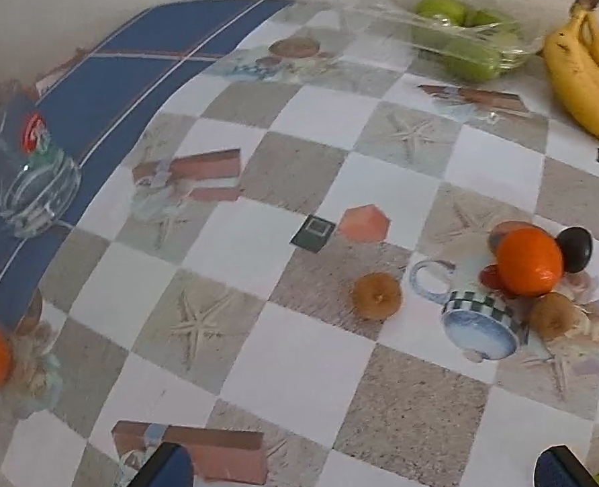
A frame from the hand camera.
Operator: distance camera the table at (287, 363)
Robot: 21.4cm
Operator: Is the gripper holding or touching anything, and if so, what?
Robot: Nothing that can be seen
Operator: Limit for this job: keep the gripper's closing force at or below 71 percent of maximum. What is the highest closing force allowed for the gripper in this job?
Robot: The closing force may be at most 71 percent of maximum.
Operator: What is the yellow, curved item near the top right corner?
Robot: Bananas
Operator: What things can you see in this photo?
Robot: Bananas, green fruit in a clear plastic bag, orange fruit, a dark oval object, small brown round objects, a clear bottle and a checkered tablecloth with printed pictures.
